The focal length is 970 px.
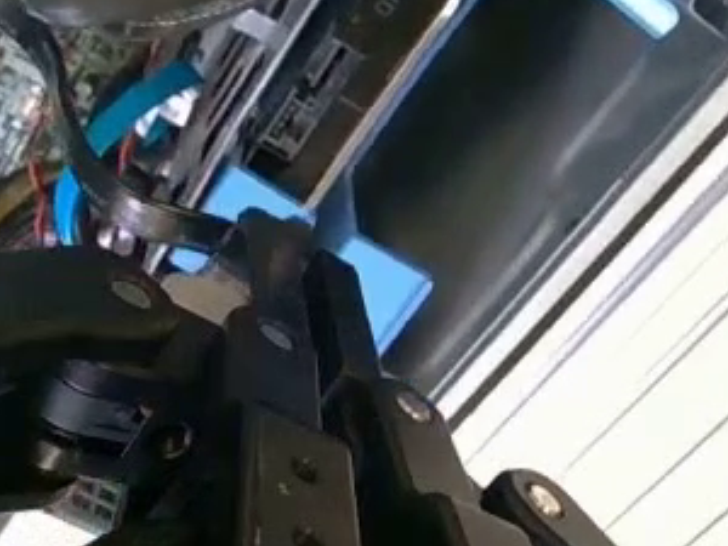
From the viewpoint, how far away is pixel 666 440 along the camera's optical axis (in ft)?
1.395

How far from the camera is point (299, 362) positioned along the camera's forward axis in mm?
117

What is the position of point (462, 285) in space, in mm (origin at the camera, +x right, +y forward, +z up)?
(23, 235, -3)

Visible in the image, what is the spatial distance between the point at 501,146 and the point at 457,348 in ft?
0.222

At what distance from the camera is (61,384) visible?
0.103 m

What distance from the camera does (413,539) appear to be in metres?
0.103

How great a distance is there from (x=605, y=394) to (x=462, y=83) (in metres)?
0.168

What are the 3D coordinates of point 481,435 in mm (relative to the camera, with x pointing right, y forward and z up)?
(50, 422, -71)

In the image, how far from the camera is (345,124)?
0.652ft

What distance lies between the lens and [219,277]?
14.5cm

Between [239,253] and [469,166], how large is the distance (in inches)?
5.35

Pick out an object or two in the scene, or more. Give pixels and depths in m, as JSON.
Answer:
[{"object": "disk", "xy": [319, 78], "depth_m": 0.194}]

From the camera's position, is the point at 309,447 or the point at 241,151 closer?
the point at 309,447

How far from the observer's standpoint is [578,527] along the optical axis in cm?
11.9

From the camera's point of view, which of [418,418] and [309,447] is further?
[418,418]

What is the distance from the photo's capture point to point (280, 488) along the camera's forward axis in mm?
89

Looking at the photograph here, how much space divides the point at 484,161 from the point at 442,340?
6.0 cm

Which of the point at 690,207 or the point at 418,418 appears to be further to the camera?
the point at 690,207
